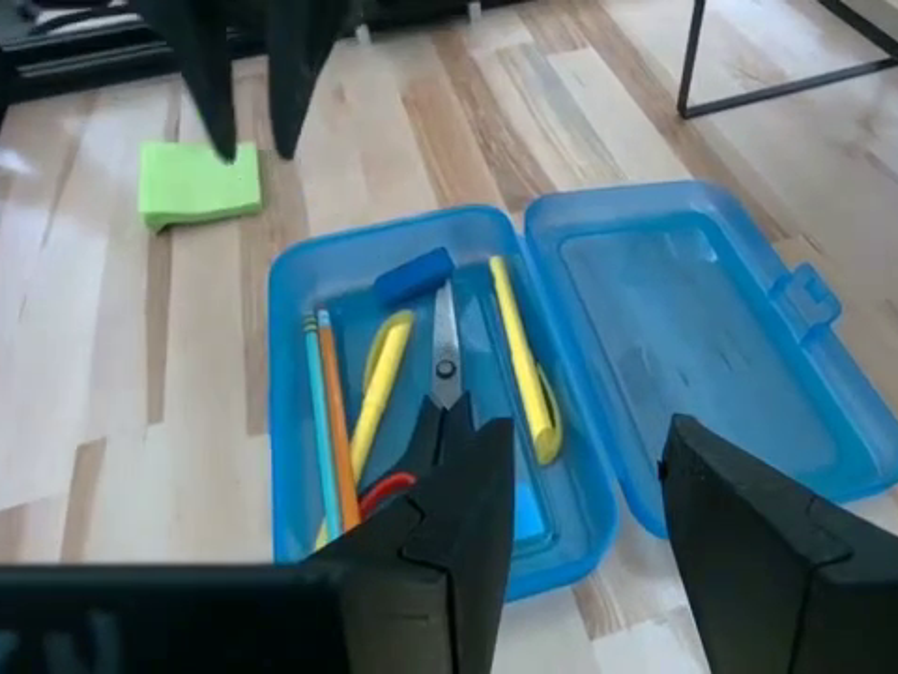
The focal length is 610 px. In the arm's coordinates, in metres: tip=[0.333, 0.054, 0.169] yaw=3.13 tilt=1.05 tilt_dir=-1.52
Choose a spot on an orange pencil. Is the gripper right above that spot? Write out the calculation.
Orange pencil: at (335, 412)
Where the gripper would land: (601, 663)
Offset right in the image ≈ -0.128 m
Offset up in the image ≈ 0.114 m
Image right, in the arm's axes = (cos(yaw), sin(yaw)) = (cos(3.13), sin(3.13)) = (-1.000, 0.012)
Image up, in the arm's axes = (-sin(yaw), cos(yaw)) = (-0.012, -1.000)
Move = offset right * image right + offset up * image up = -0.128 * (-1.000, 0.012) + 0.114 * (-0.012, -1.000) = (0.127, -0.116) m
Target = tip + move = (0.333, 0.054) + (0.127, -0.116) = (0.460, -0.062) m
Distance to move = sqrt(0.127^2 + (-0.116)^2) = 0.172 m
Lined up (within 0.02 m)? 0.172 >= 0.02, so no
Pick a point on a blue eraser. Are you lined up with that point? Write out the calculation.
Blue eraser: at (420, 278)
Where the gripper would land: (601, 663)
Offset right in the image ≈ -0.095 m
Offset up in the image ≈ 0.205 m
Image right, in the arm's axes = (cos(yaw), sin(yaw)) = (cos(3.13), sin(3.13)) = (-1.000, 0.012)
Image up, in the arm's axes = (-sin(yaw), cos(yaw)) = (-0.012, -1.000)
Move = offset right * image right + offset up * image up = -0.095 * (-1.000, 0.012) + 0.205 * (-0.012, -1.000) = (0.093, -0.206) m
Target = tip + move = (0.333, 0.054) + (0.093, -0.206) = (0.426, -0.152) m
Distance to move = sqrt(0.093^2 + (-0.206)^2) = 0.226 m
Lined up (within 0.02 m)? 0.226 >= 0.02, so no
